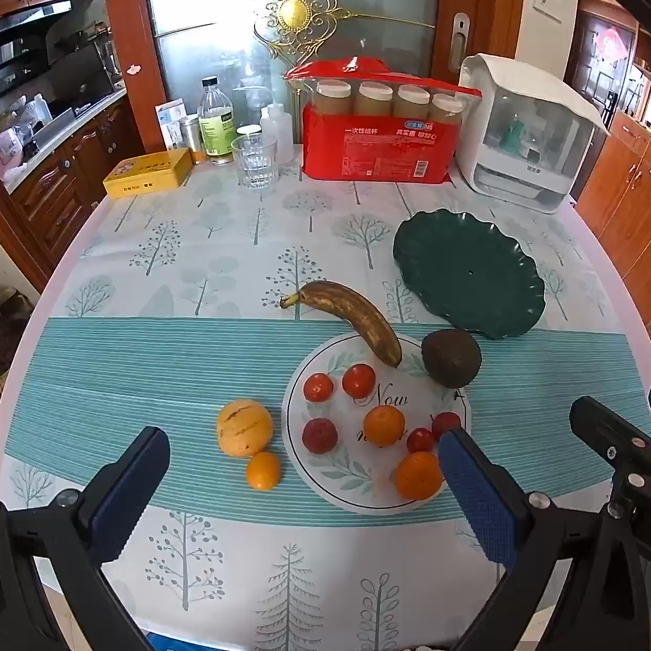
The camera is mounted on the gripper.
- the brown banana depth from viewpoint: 13.8 inches
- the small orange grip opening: 1.3 inches
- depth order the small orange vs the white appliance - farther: the white appliance
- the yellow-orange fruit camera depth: 10.5 inches
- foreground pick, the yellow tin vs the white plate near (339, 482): the white plate
